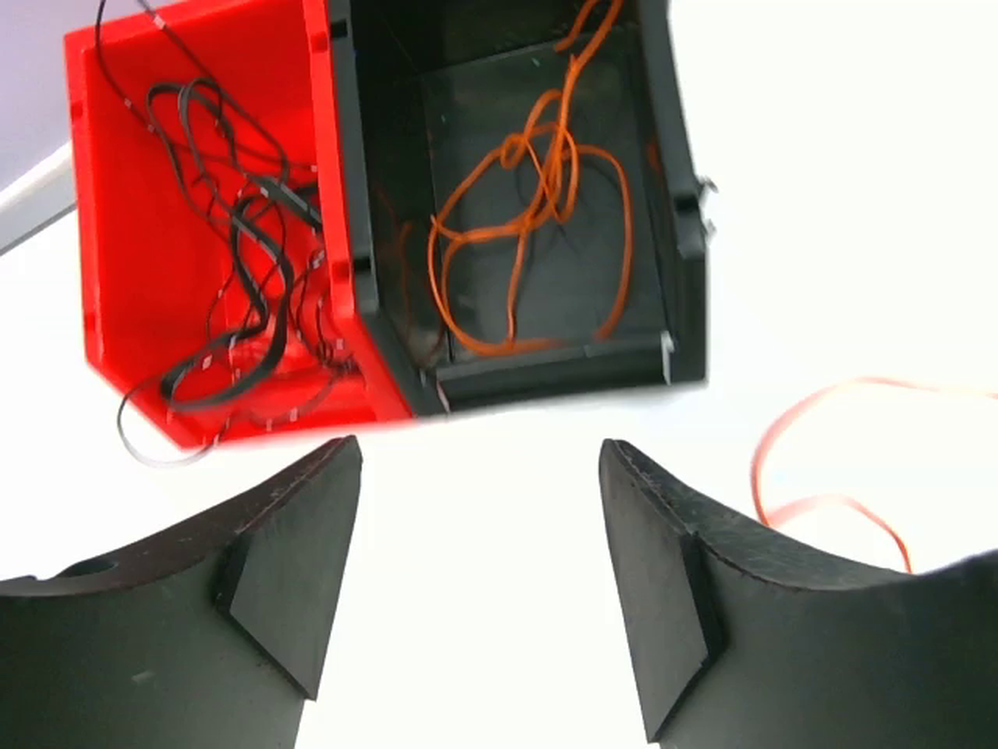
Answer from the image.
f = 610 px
For the adjoining black bin at column 438, row 77 to get to the rectangular red plastic bin at column 158, row 266, it must be dragged across the image to the left.
Vertical direction in the photo, the adjoining black bin at column 438, row 77 to the rectangular red plastic bin at column 158, row 266: down.
